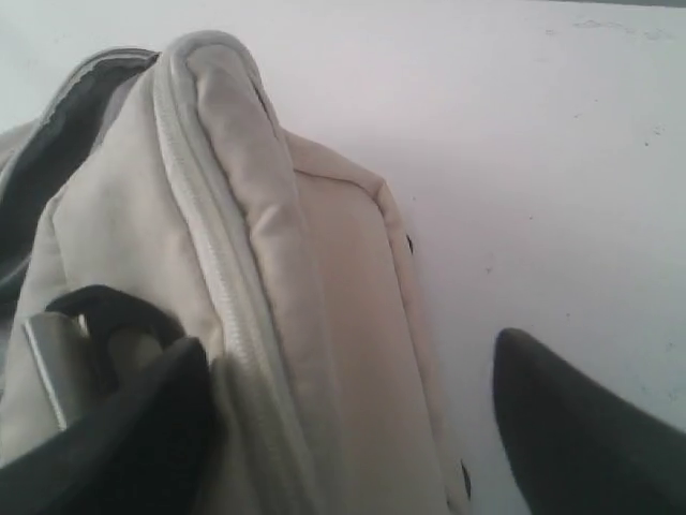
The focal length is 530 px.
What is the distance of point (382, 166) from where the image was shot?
0.383 metres

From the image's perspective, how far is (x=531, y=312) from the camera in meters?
0.297

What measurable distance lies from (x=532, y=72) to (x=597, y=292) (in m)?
0.191

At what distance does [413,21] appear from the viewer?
47.6cm

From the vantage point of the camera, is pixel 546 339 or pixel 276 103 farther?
pixel 276 103

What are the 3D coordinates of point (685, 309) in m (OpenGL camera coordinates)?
(0.181, -0.039, -0.280)

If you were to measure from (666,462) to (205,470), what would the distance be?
0.085 metres

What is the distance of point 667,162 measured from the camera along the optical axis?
1.097 ft

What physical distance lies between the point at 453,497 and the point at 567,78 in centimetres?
30.3

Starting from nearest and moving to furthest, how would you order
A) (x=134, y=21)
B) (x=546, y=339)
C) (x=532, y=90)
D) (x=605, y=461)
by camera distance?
(x=605, y=461) < (x=546, y=339) < (x=532, y=90) < (x=134, y=21)

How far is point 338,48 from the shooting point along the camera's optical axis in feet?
1.561

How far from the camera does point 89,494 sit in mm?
68

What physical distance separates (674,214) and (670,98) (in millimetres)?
99

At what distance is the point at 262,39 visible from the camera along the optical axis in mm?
510

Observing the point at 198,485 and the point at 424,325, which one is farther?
the point at 424,325

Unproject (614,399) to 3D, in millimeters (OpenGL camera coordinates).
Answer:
(43, -26, -85)

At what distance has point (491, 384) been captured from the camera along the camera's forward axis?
280mm
